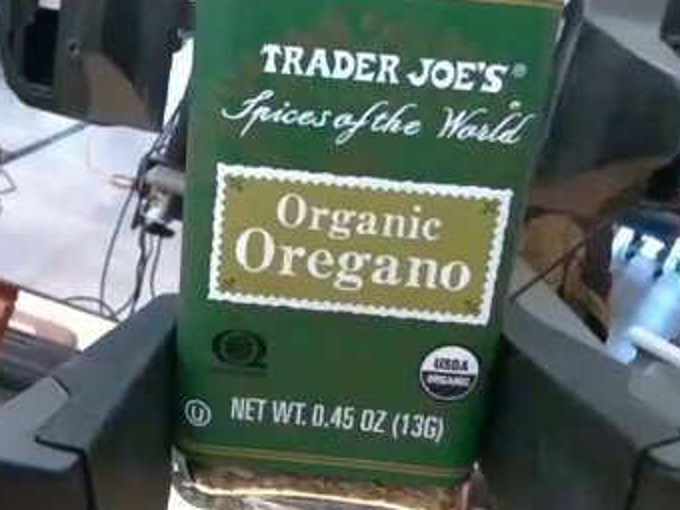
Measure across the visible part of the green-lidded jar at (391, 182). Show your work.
Real span ≈ 3.9 cm
Edge pixels: (188, 162), (524, 196)
Span in the image = sqrt((524 - 188)^2 + (196 - 162)^2) = 338 px
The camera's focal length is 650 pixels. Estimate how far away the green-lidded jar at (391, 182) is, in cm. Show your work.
Distance = focal length * real span / span in the image = 650 * 3.9 / 338 = 7.5 cm
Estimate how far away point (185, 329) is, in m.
0.08
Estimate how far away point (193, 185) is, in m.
0.08
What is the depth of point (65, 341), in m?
0.62
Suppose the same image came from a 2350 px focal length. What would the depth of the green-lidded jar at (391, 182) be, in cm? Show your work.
Distance = focal length * real span / span in the image = 2350 * 3.9 / 338 = 27.1 cm
